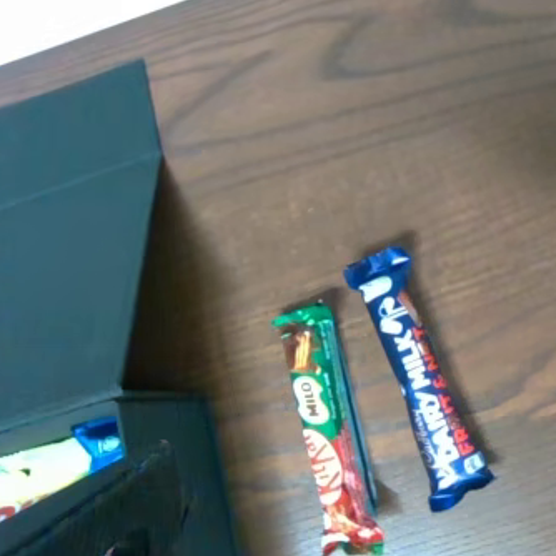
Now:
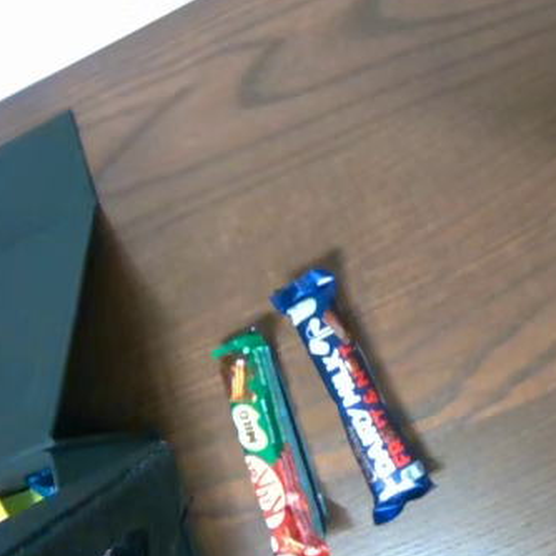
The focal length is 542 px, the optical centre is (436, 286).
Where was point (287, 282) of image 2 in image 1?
[359, 257]
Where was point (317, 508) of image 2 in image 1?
[367, 490]
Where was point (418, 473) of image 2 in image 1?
[480, 463]
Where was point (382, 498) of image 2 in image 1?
[441, 485]
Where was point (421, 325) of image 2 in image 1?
[491, 316]
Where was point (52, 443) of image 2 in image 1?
[120, 392]
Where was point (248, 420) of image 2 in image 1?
[311, 392]
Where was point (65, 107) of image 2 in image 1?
[137, 56]
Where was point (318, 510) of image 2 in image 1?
[369, 492]
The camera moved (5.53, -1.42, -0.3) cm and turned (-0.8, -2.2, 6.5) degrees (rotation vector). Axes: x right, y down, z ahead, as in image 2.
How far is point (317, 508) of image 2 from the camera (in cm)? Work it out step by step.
In image 1: (367, 490)
Lens distortion: small
With the camera's turn undone = (367, 490) rotated by (0.8, 2.2, -6.5) degrees = (411, 486)
Shift in x = 411 - 317 = 94 px
Pixels from centre = 411 - 436 = -25 px
Depth = (focal length * move right - pixels from centre * move ahead) / shift = (542 * 5.53 - (-25) * (-0.3)) / 94 = (2997.26 - 7.5) / 94 = 2989.76 / 94 = 31.8 cm
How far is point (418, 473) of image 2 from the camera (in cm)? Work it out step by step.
In image 1: (480, 463)
Lens distortion: small
With the camera's turn undone = (480, 463) rotated by (0.8, 2.2, -6.5) degrees = (520, 448)
Shift in x = 520 - 418 = 102 px
Pixels from centre = 520 - 436 = 84 px
Depth = (focal length * move right - pixels from centre * move ahead) / shift = (542 * 5.53 - 84 * (-0.3)) / 102 = (2997.26 - (-25.2)) / 102 = 3022.46 / 102 = 29.6 cm
